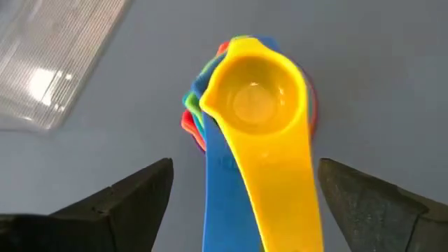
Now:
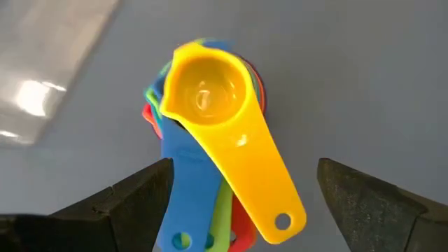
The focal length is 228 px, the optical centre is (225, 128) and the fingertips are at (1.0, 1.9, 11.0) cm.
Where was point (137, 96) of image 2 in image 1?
[165, 85]
